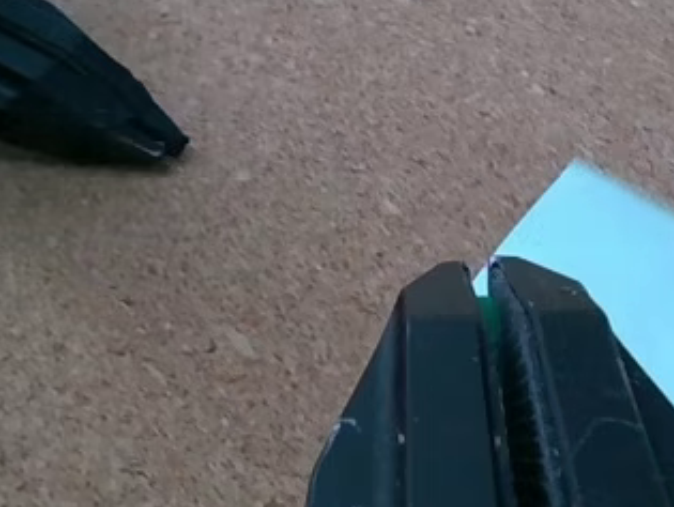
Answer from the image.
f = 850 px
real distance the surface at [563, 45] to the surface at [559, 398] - 191 millimeters
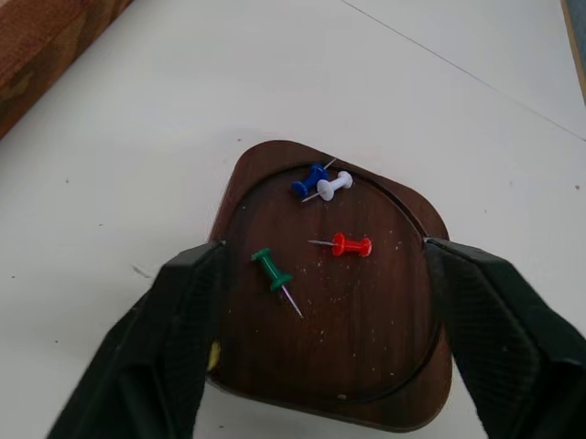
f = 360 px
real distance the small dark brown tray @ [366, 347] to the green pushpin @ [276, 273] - 45 millimeters
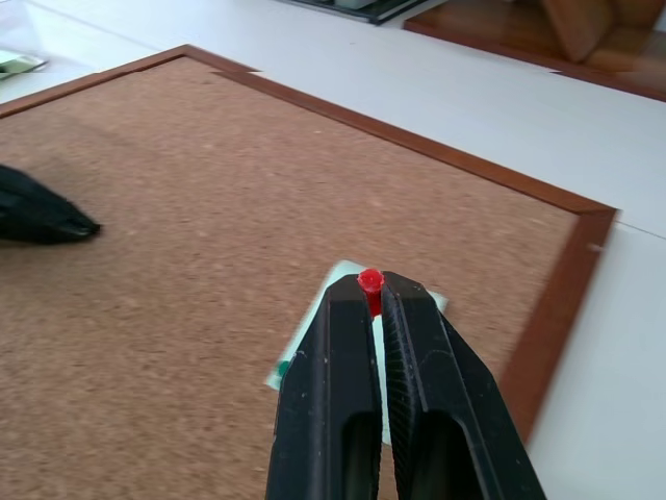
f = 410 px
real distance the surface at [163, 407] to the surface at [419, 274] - 122 millimeters
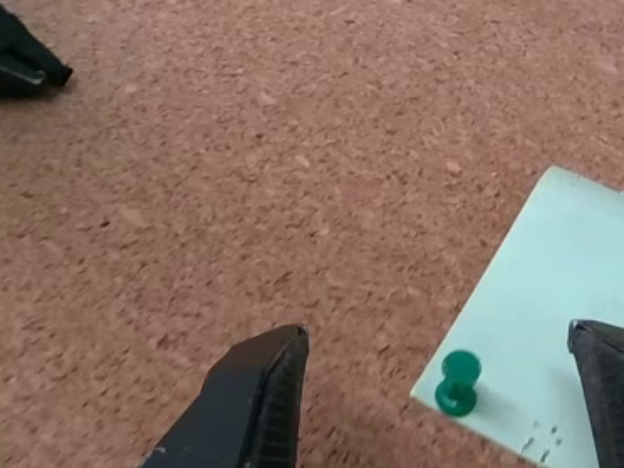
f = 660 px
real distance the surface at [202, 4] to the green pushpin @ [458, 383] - 147 millimeters
